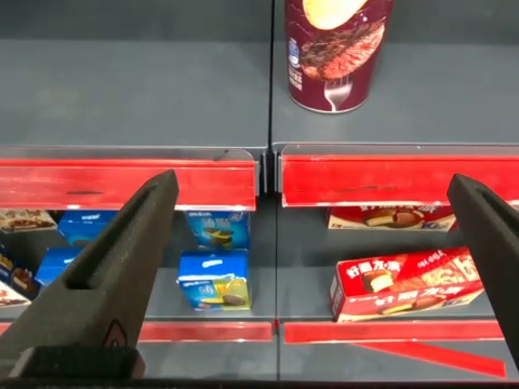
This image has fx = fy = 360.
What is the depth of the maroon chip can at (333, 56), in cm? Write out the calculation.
Actual size ≈ 6.8 cm
Edges: (288, 56), (376, 56)
Apparent size = 376 − 288 = 88 px
Distance from the camera = focal length × actual size ÷ apparent size = 360 × 6.8 ÷ 88 = 27.8 cm
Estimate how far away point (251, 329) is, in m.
0.60
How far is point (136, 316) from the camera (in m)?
0.09
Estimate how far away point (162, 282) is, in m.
0.62
